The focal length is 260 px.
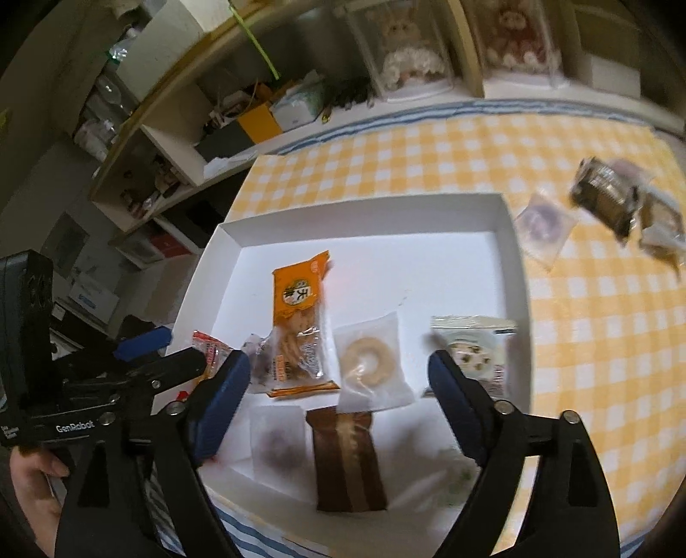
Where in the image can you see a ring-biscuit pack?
[369, 361]

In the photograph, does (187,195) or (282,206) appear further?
(187,195)

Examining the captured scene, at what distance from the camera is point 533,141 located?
8.86 inches

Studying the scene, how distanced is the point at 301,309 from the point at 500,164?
0.27 meters

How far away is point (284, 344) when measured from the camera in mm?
216

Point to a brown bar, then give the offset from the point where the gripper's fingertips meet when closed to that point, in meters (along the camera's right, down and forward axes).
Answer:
[347,459], offset (0.008, 0.093, 0.032)

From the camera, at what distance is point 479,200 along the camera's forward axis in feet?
0.63

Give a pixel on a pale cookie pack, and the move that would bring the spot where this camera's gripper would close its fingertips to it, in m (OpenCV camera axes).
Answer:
[476, 352], offset (0.089, 0.009, 0.019)

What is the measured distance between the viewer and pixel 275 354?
218mm

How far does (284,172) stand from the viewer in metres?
0.39

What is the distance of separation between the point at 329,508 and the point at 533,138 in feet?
1.46

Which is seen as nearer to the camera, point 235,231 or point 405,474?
point 405,474

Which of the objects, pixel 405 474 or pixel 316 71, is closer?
pixel 405 474

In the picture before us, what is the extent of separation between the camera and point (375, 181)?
0.993ft

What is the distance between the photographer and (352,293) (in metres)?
0.24

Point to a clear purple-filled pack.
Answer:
(543,225)

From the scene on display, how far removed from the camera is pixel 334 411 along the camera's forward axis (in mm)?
186

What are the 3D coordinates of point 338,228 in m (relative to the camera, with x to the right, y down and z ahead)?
(0.003, -0.055, 0.267)

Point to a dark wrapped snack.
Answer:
[605,198]

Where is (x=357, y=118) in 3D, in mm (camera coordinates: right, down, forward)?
(39, -296, 409)

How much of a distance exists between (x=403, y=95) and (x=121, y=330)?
2.762ft

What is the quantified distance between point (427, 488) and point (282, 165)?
0.46 metres
